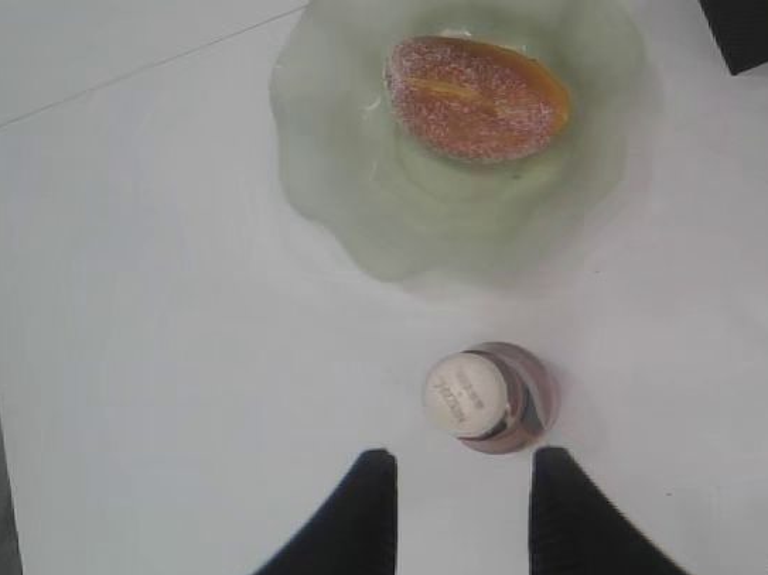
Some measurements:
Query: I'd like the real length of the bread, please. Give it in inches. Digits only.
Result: 4.3
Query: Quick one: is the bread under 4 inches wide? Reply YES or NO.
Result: YES
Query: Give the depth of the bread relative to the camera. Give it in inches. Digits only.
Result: 15.2
